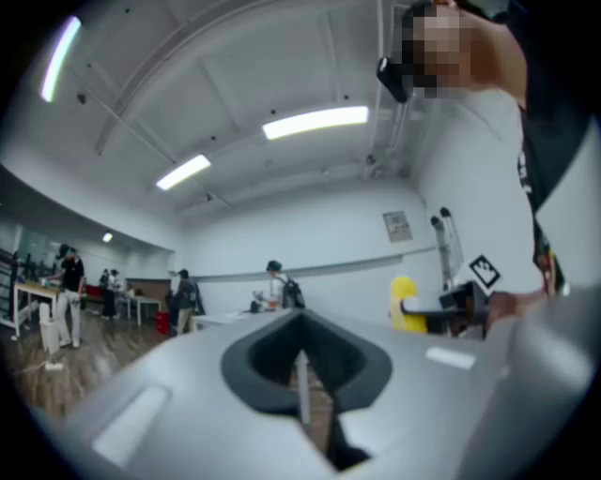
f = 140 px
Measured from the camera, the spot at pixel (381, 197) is 239cm away.
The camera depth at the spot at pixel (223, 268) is 273cm.
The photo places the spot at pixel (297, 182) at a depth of 269cm.
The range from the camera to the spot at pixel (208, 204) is 297cm.
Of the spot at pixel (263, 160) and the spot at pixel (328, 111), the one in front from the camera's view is the spot at pixel (328, 111).
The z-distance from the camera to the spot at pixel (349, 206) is 248cm.
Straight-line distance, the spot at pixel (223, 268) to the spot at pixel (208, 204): 156cm.
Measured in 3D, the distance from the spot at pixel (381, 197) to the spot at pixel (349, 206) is 65cm.
